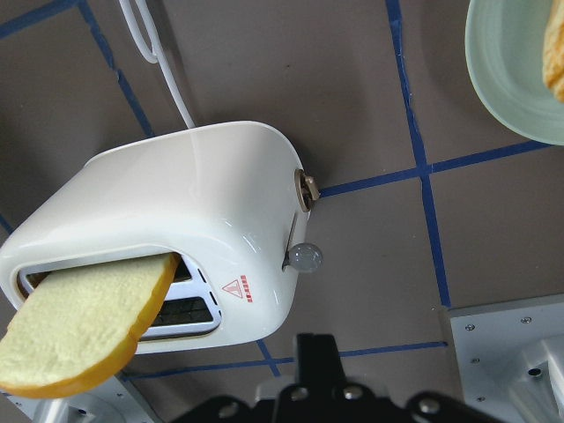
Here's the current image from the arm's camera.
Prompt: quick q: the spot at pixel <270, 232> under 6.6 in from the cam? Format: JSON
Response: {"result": false}

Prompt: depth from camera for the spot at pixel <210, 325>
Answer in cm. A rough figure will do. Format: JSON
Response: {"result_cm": 31}

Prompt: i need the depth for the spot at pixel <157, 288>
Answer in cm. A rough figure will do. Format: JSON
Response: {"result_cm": 27}

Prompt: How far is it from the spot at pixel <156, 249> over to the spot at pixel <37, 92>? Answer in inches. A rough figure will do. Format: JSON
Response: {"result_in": 10}

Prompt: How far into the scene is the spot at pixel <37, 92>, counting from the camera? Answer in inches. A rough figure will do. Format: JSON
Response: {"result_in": 15}

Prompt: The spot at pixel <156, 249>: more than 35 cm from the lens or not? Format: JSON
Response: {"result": false}

